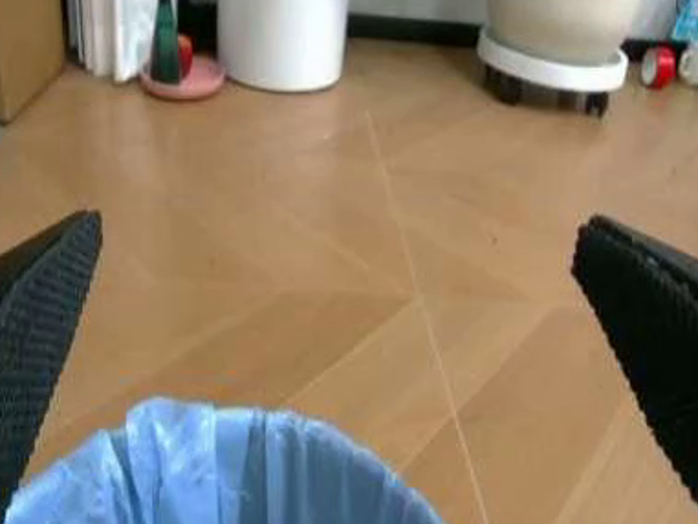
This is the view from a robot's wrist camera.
> Check if the surface at column 176, row 363 is closer to camera than the surface at column 458, row 140. True or false?
true
> Check if the surface at column 601, row 493 is closer to camera than the surface at column 424, row 162. True or false?
true
> Check if the surface at column 13, row 99 is closer to camera than the surface at column 693, row 165. True or false?
true
> How far do you reckon the surface at column 601, row 493 is from the surface at column 458, row 140? Measure in m.
roughly 0.82 meters
> Can you tell how far the surface at column 239, row 99 is from the camera? Measure in m.
roughly 1.42 meters
> Between the surface at column 693, row 165 and the surface at column 239, row 99, how far is it? Measure in m.
roughly 1.07 meters
